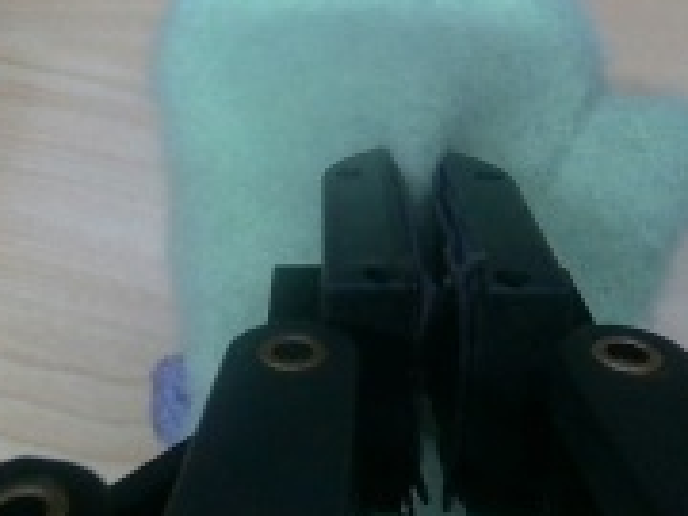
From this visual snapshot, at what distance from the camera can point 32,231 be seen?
22.8 centimetres

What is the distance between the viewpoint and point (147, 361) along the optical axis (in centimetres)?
20.8

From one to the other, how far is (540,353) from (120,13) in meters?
0.215

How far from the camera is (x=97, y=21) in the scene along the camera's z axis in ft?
0.832

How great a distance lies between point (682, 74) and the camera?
0.707ft

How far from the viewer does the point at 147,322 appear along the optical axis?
0.212 m

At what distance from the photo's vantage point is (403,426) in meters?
0.079

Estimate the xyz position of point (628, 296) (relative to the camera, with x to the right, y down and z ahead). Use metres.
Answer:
(0.064, 0.008, 0.189)

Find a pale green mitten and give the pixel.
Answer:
[380,55]

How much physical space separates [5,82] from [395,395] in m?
0.213

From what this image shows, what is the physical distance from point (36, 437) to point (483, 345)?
6.32 inches

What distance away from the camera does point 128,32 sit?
0.819 ft

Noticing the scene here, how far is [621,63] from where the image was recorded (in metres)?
0.219

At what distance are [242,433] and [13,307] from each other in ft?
0.580

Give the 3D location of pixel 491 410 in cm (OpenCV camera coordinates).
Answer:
(1.3, 1.4, 7.8)
